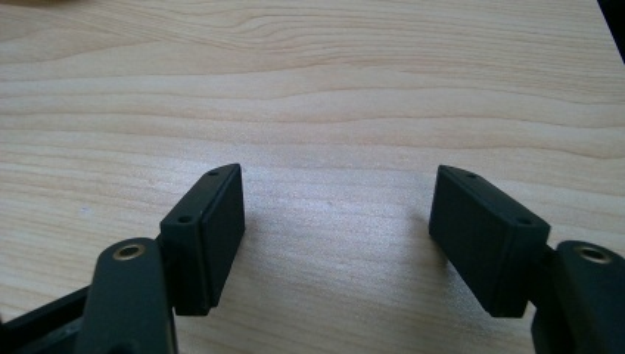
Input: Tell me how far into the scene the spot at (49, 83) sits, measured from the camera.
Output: Approx. 13.6 cm.
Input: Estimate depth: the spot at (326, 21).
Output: Approx. 15.7 cm.
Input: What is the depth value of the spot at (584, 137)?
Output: Approx. 12.2 cm.
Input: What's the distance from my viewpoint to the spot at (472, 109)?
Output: Approx. 12.9 cm.
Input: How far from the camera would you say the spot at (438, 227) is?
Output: Approx. 9.4 cm.
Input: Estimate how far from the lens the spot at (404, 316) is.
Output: Approx. 9.1 cm.
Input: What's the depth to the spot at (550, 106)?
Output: Approx. 13.0 cm.
